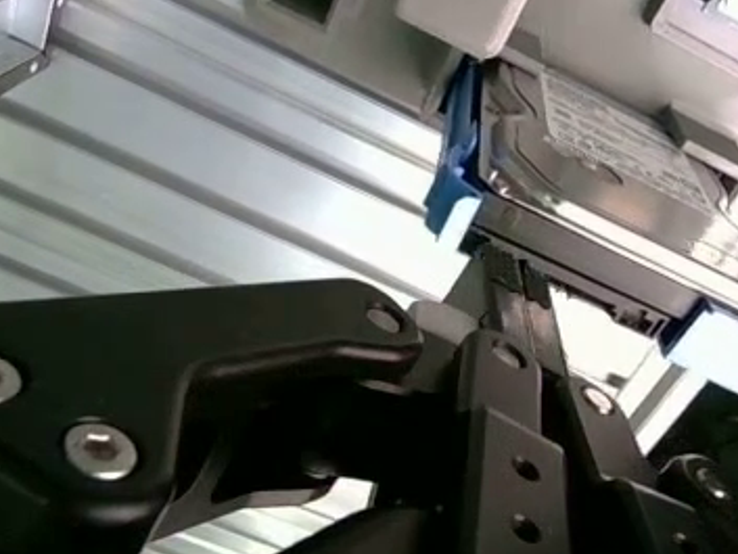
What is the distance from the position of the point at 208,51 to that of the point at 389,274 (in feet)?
0.414

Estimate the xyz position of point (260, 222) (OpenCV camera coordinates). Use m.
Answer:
(-0.050, -0.025, 0.396)

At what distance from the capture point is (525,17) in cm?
32.6

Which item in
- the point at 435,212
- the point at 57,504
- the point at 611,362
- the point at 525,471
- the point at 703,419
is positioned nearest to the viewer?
the point at 57,504

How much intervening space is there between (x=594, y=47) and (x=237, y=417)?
0.894ft

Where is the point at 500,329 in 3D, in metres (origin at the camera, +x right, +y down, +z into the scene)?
(0.022, 0.009, 0.138)

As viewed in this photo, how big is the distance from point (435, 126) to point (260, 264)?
109 mm

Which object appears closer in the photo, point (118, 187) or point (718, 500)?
point (718, 500)

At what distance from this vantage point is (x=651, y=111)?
13.28 inches

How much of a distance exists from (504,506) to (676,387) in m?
0.355

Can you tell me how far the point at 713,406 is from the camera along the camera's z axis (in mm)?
1374

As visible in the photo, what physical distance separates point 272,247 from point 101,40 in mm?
112

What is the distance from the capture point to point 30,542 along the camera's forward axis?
6.9 centimetres

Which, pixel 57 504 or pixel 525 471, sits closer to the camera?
pixel 57 504

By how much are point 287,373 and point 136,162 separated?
31.0 cm

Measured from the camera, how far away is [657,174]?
0.264 meters

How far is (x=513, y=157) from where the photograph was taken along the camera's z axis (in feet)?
0.727

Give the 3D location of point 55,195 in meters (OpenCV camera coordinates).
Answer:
(-0.144, -0.037, 0.403)

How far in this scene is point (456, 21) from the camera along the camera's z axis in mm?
198

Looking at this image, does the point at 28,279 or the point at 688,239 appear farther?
the point at 28,279

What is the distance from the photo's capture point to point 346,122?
0.367 meters

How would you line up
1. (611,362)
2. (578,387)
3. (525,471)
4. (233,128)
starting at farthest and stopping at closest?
(611,362), (233,128), (578,387), (525,471)

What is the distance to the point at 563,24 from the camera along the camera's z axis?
325 millimetres
